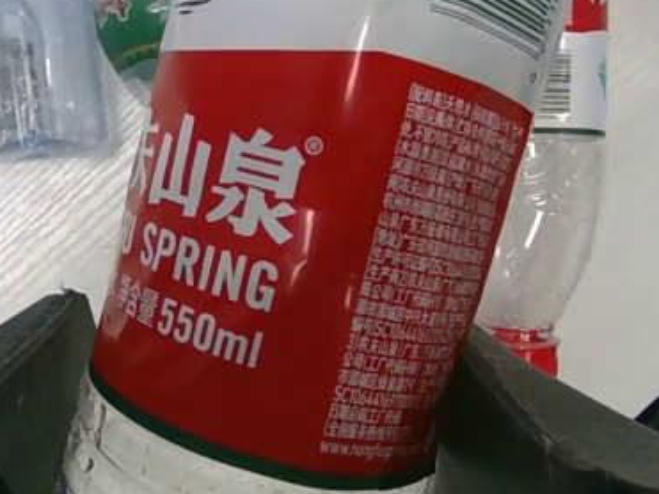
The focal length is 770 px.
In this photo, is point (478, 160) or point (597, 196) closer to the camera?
point (478, 160)

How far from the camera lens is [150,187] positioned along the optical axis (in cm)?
10.6

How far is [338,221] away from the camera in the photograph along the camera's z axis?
9.5 cm

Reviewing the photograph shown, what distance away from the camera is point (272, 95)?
0.311 ft

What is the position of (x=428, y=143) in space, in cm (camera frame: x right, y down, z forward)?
(1.2, -1.3, 9.6)

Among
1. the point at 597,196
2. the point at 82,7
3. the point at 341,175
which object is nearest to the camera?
the point at 341,175

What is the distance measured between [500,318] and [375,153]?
23.7 cm

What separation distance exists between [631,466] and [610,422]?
1.8cm

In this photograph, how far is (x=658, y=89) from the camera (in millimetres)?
360

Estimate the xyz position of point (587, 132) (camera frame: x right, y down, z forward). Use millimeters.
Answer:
(94, -43, 290)

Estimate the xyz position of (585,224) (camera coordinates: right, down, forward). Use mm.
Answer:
(99, -9, 309)

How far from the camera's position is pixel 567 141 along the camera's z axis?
290 mm

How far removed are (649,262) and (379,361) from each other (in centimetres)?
30.1

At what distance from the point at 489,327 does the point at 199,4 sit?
0.795 feet

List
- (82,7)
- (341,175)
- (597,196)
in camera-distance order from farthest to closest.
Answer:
(597,196), (82,7), (341,175)

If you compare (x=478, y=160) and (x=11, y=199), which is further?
(x=11, y=199)

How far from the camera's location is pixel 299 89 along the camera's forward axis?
0.309ft

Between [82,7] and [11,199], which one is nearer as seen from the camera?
[82,7]

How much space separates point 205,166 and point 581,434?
0.178 ft

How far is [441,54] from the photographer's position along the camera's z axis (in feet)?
0.311

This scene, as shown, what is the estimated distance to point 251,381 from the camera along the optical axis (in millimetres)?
97

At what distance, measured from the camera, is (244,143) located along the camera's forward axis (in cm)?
9.6
